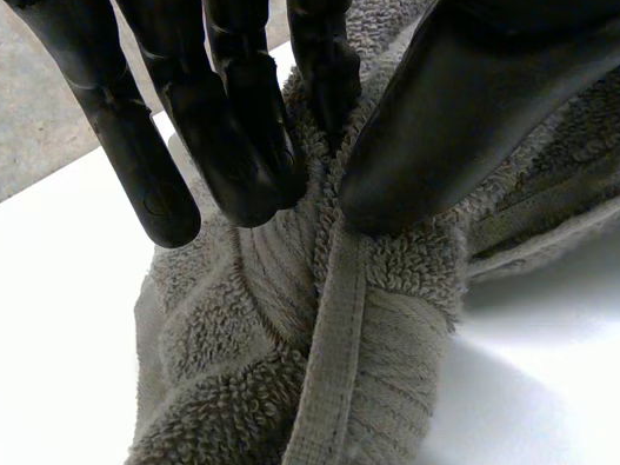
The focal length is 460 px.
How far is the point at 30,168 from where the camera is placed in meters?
0.541

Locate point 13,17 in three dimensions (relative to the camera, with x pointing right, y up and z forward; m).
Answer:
(-0.325, 0.236, 0.499)

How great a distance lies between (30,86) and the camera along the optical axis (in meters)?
0.523

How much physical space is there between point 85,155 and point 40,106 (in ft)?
0.238

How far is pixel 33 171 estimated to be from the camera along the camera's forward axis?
544mm

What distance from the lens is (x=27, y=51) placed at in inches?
20.21

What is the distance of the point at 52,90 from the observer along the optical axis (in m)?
0.537

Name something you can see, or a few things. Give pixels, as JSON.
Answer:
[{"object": "flat woven hem band", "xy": [328, 385]}]

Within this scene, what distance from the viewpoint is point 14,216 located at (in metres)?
0.491

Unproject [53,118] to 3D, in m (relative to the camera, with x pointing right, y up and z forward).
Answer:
(-0.305, 0.136, 0.544)

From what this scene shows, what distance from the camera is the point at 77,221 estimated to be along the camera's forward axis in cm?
44.9

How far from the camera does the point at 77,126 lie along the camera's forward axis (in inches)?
22.05
